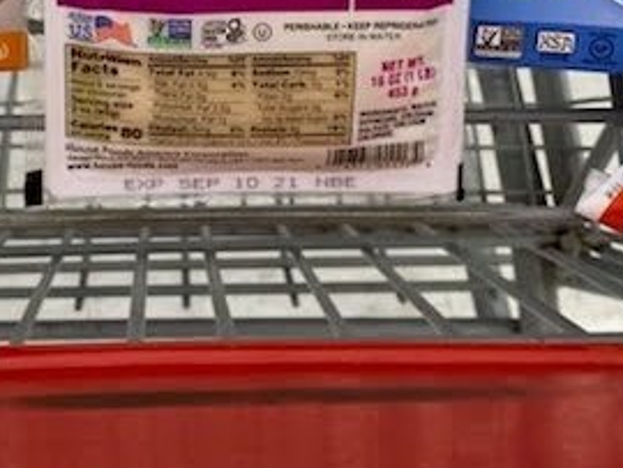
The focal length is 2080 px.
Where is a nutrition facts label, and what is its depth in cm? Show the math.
Position in the image: (211, 97)
Edges: (65, 93), (351, 100)
Size in pixels = √((351 - 65)² + (100 - 93)²) = 286 px
Real size ≈ 8.2 cm
Depth = focal length · real size / size in pixels = 2080 · 8.2 / 286 = 59.6 cm
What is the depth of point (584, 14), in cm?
60.3
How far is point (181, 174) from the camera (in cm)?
61.2
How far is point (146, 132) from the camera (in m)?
0.604
